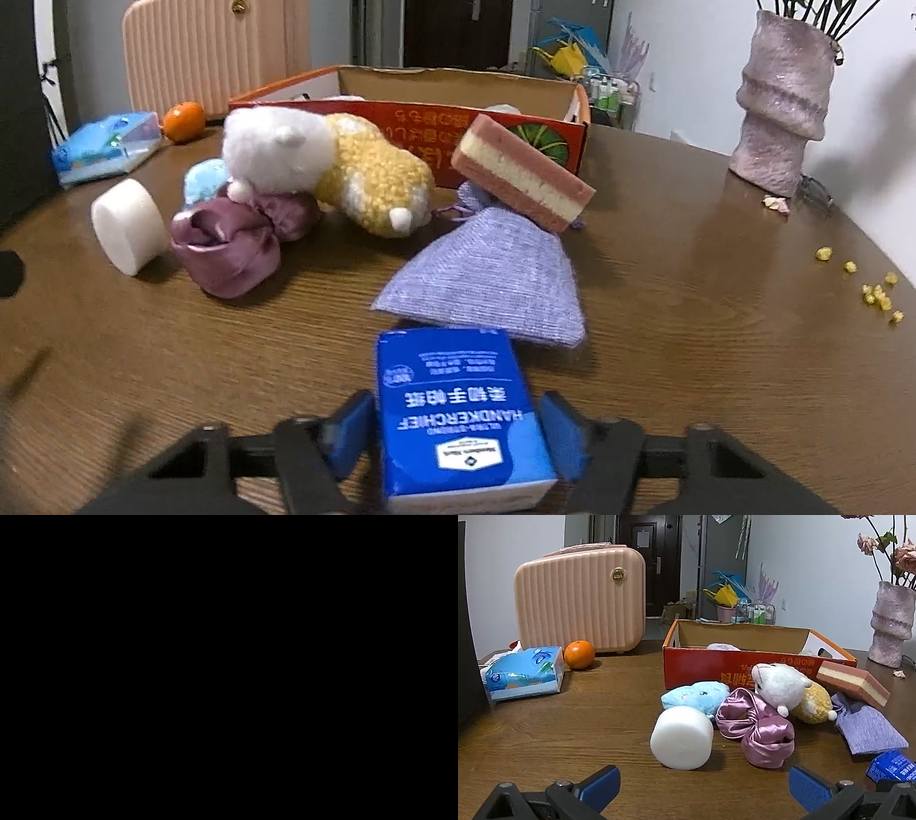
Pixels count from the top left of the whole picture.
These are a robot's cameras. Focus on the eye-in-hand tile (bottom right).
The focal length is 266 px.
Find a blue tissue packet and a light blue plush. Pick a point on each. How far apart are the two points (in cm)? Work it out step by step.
Blue tissue packet: at (524, 675), depth ≈ 35.4 cm
Light blue plush: at (696, 694), depth ≈ 33.0 cm
Difference in the image plane ≈ 28.2 cm
Depth difference = 35.4 − 33.0 = 2.4 cm
Total distance = √(difference in the image plane² + depth difference²) = √(28.2² + 2.4²) = 28.3 cm
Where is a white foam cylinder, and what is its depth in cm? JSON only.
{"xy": [682, 738], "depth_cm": 24.5}
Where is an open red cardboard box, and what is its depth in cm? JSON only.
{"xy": [700, 667], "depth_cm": 40.3}
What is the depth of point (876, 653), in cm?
64.6
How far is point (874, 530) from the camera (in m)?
0.426
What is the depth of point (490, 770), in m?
0.225
